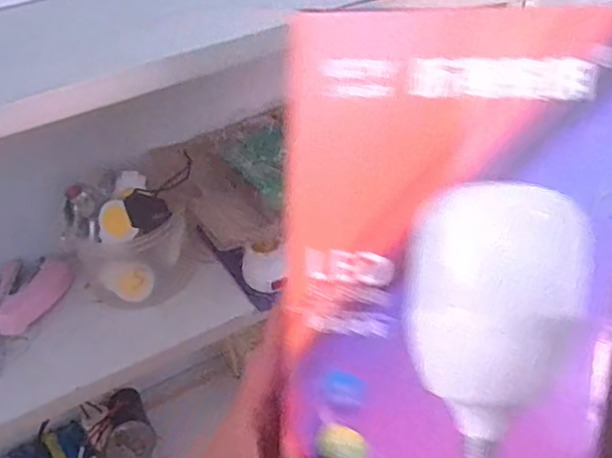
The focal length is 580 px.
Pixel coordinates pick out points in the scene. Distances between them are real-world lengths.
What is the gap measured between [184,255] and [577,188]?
43.6 cm

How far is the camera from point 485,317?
0.751ft

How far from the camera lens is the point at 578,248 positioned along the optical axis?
0.22m

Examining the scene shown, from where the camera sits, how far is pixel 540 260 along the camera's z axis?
0.729ft

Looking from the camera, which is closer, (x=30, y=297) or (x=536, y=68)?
(x=536, y=68)

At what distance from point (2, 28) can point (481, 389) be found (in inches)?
20.90

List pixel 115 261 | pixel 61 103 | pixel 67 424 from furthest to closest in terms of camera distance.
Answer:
pixel 67 424, pixel 115 261, pixel 61 103

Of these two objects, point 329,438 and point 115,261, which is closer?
point 329,438

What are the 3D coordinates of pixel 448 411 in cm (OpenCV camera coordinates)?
(5.7, 7.4, 23.8)

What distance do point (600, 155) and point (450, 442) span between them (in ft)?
0.41

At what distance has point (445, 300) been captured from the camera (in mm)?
228

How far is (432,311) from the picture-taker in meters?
0.23

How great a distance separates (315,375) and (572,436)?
10.4cm

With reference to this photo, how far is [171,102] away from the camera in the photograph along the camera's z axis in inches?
25.61

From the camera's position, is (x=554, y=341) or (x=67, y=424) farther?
(x=67, y=424)

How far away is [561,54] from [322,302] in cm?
12.7

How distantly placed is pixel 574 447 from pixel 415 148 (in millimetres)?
135

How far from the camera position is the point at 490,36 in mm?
211

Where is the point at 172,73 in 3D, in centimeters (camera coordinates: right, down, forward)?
(-9.4, -11.0, 40.9)

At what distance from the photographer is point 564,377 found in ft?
0.76

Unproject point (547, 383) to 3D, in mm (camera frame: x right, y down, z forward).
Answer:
(94, 60, 232)

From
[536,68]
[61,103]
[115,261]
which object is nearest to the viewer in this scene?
[536,68]

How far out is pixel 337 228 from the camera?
232 mm
